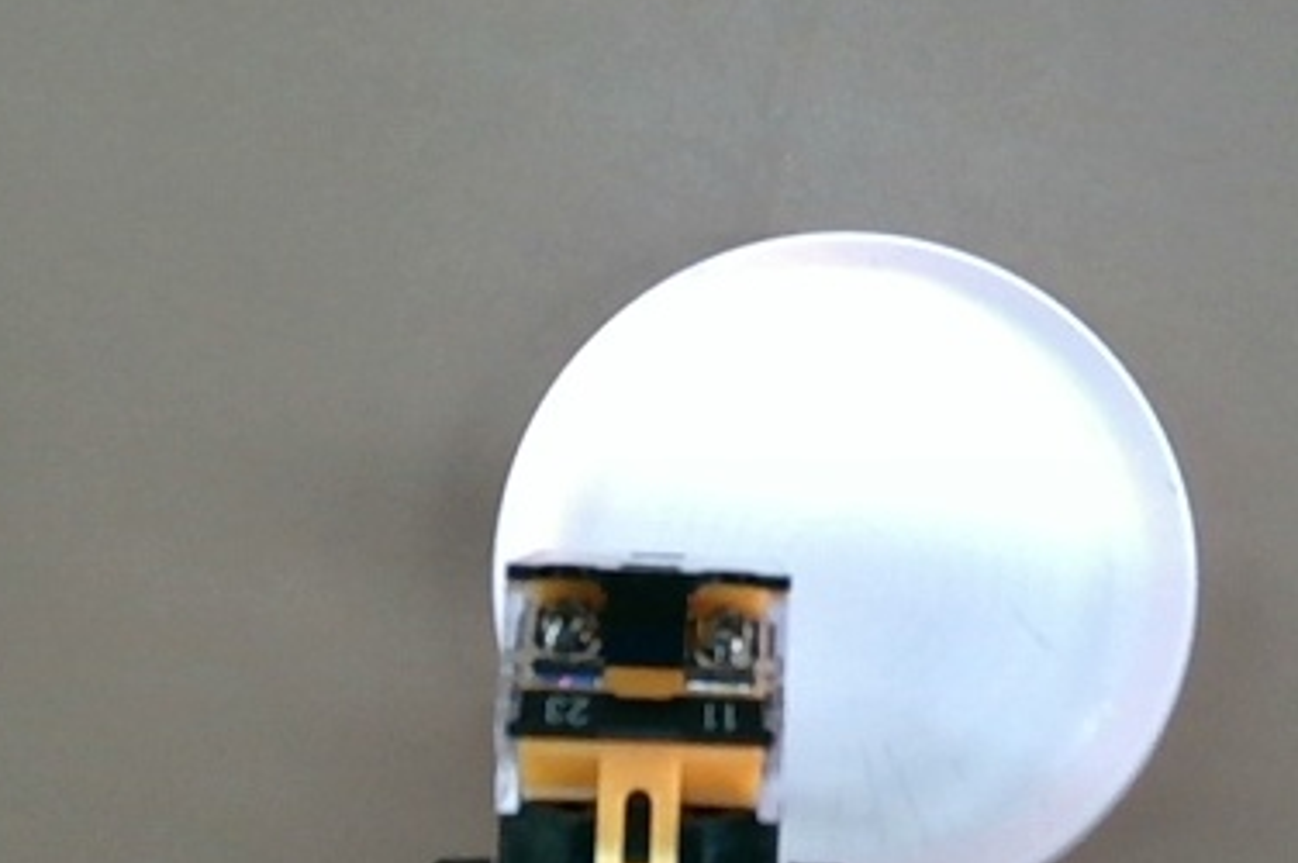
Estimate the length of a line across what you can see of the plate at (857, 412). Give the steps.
Physical span ≈ 18.1 cm
Edge pixels: (618, 317), (1137, 767)
Span in the image = √((1137 − 618)² + (767 − 317)²) = 687 px
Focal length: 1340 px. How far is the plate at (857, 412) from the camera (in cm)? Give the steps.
Depth = focal length × physical span ÷ span in the image = 1340 × 18.1 ÷ 687 = 35.3 cm
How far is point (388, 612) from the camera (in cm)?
38.0
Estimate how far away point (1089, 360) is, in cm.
34.0
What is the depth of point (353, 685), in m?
0.383
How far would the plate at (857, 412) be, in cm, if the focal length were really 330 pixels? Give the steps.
Depth = focal length × physical span ÷ span in the image = 330 × 18.1 ÷ 687 = 8.7 cm
